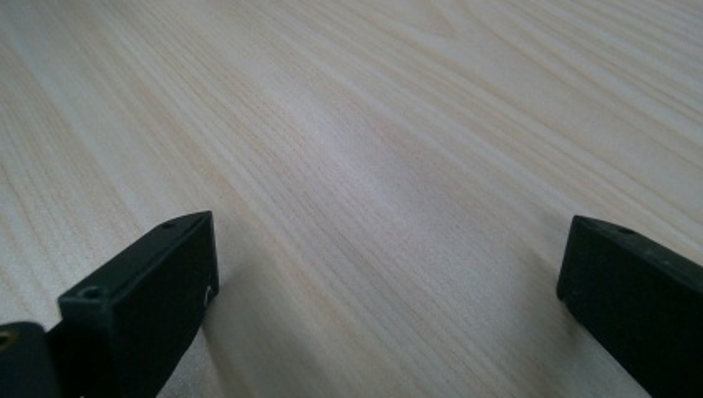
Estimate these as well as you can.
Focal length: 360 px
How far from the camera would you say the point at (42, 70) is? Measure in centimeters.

13.8 cm, roughly.

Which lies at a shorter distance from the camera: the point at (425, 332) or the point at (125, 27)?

The point at (425, 332), by the look of it.

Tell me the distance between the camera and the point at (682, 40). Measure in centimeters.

Around 14.1 cm.

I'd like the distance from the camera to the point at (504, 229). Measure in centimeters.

Looks like 10.5 cm.

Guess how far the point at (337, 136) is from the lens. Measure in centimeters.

Close to 12.1 cm.

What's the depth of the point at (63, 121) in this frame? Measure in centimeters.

Its depth is about 12.6 cm.

